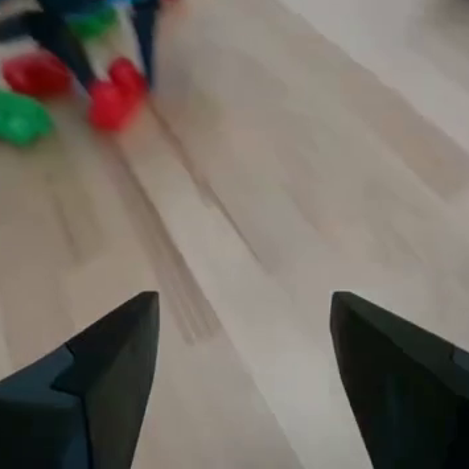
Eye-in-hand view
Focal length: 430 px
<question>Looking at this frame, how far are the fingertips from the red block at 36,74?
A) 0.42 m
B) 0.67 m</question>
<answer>A) 0.42 m</answer>
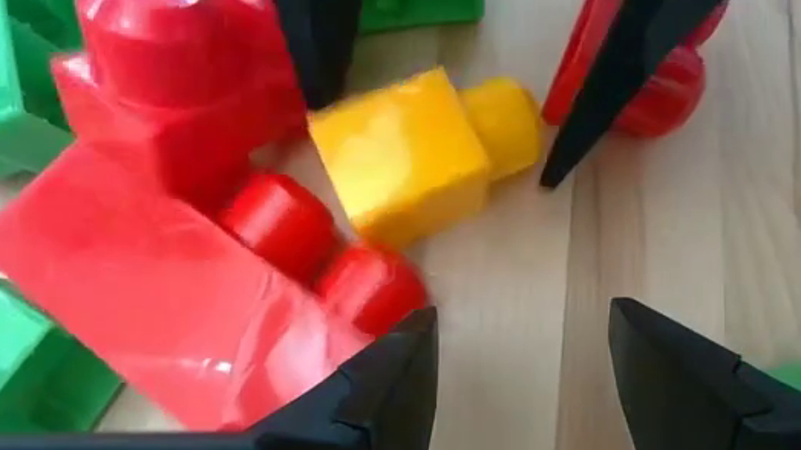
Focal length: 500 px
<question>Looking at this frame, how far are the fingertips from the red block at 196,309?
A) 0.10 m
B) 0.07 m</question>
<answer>B) 0.07 m</answer>
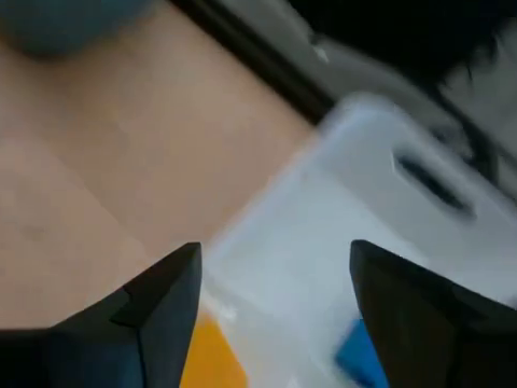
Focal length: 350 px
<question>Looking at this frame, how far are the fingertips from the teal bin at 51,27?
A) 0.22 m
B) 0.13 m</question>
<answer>A) 0.22 m</answer>
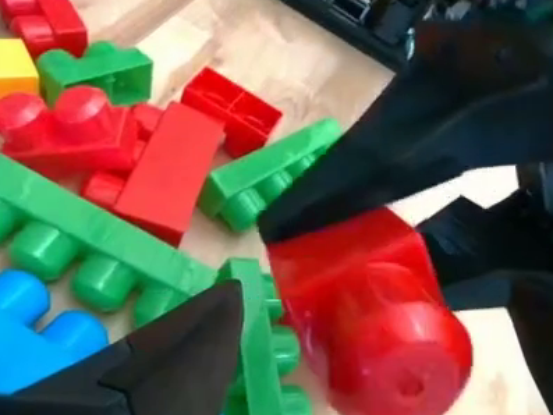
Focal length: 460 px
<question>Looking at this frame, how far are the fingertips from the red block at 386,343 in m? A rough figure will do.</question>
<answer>0.02 m</answer>
